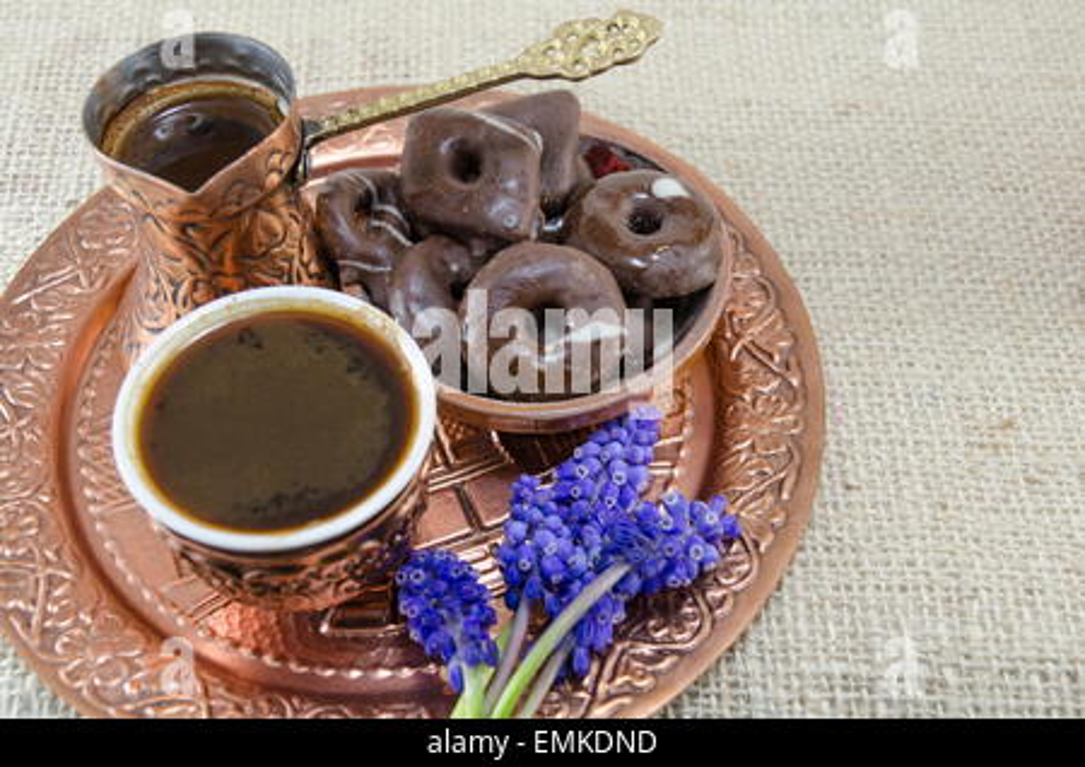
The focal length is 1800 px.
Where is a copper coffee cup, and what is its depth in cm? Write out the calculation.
Position in the image: (309, 546)
Edge pixels: (203, 307), (348, 596)
Span in the image = √((348 − 203)² + (596 − 307)²) = 323 px
True span ≈ 6.7 cm
Depth = focal length × true span / span in the image = 1800 × 6.7 / 323 = 37.3 cm
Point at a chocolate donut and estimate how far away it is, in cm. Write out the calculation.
Position in the image: (536, 295)
Edge pixels: (461, 324), (623, 321)
Span in the image = √((623 − 461)² + (324 − 321)²) = 162 px
True span ≈ 3.8 cm
Depth = focal length × true span / span in the image = 1800 × 3.8 / 162 = 42.2 cm
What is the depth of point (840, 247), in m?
0.509
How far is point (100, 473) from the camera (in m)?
0.434
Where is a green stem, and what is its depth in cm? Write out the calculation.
Position in the image: (555, 637)
Edge pixels: (490, 715), (620, 563)
Span in the image = √((620 − 490)² + (715 − 563)²) = 200 px
True span ≈ 4.3 cm
Depth = focal length × true span / span in the image = 1800 × 4.3 / 200 = 38.7 cm
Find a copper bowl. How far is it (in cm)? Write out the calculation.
Position in the image: (594, 401)
Edge pixels: (329, 102), (676, 382)
Span in the image = √((676 − 329)² + (382 − 102)²) = 446 px
True span ≈ 10.3 cm
Depth = focal length × true span / span in the image = 1800 × 10.3 / 446 = 41.6 cm
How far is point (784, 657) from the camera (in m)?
0.421
